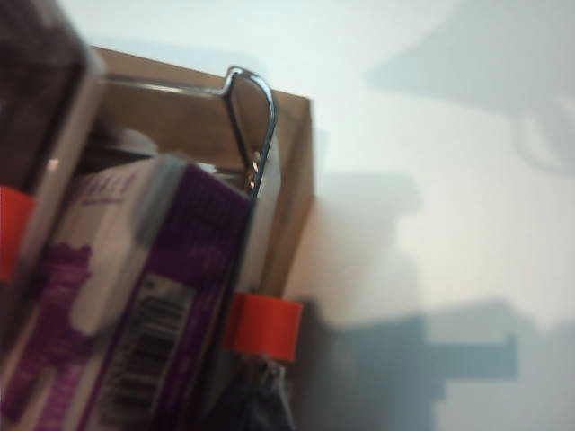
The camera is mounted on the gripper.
Of the spot at pixel (x=525, y=64) and the spot at pixel (x=485, y=215), the one nearer the lens is the spot at pixel (x=485, y=215).
Comparing the spot at pixel (x=382, y=57) with the spot at pixel (x=466, y=283), the nearer to the camera is the spot at pixel (x=466, y=283).
From the viewpoint of this photo, the spot at pixel (x=369, y=211) is 244 mm away.
Measured from the camera, the closer of the spot at pixel (x=535, y=347) and the spot at pixel (x=462, y=174) is the spot at pixel (x=535, y=347).
The spot at pixel (x=369, y=211) and the spot at pixel (x=535, y=347) sit about 110 mm from each other.
